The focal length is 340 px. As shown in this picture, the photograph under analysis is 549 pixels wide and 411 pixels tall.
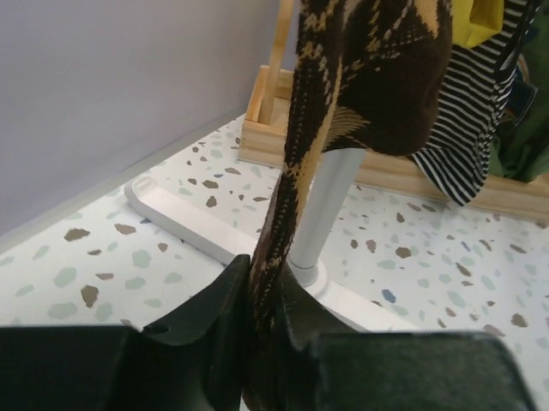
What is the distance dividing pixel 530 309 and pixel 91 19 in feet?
1.682

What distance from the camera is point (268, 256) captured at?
8.8 cm

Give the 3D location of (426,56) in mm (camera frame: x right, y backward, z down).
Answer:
(43, -98, -45)

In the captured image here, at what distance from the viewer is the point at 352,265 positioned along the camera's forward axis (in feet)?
1.130

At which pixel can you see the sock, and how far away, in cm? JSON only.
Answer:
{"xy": [370, 76], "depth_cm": 9.7}

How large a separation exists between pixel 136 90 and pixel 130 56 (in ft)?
0.122

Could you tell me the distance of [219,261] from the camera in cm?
31.2

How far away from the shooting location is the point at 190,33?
400 mm

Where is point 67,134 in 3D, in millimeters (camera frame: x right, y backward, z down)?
(-202, -315, -71)

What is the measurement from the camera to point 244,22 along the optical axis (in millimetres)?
479

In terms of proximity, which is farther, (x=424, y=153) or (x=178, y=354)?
(x=424, y=153)

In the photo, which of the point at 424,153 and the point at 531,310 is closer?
the point at 531,310

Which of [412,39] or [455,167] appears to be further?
[455,167]

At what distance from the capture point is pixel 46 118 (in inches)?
11.46

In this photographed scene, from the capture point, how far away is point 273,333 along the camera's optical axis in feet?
0.322

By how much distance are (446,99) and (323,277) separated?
246mm

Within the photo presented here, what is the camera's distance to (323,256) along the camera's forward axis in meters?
0.346

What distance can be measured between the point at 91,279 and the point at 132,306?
0.043 metres
